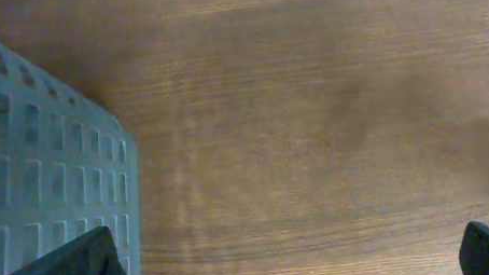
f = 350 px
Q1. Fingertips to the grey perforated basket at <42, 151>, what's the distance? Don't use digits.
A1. Eight inches.

